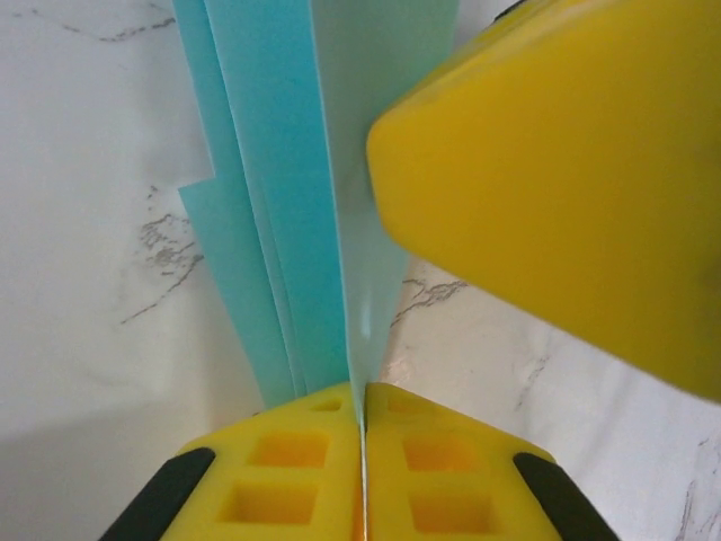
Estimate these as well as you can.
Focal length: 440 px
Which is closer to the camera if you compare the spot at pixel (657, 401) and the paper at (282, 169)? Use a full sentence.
Between the spot at pixel (657, 401) and the paper at (282, 169), the one that comes first in depth is the paper at (282, 169).
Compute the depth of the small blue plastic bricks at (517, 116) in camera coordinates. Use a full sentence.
This photo doesn't show any small blue plastic bricks.
